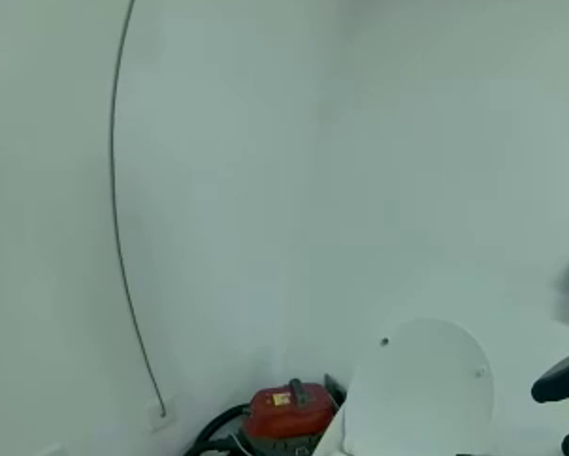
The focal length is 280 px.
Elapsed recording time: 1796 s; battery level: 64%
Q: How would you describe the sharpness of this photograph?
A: The image is somewhat soft, with little fine detail visible.
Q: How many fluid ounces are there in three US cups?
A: 24 US fluid ounces.
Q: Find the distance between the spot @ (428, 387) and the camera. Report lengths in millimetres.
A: 538 mm
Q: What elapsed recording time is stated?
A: The stated elapsed recording time is 1796 s.
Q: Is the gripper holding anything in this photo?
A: No object is visibly held by the dark gripper parts at the right edge.
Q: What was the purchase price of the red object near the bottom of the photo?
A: Its price cannot be determined.
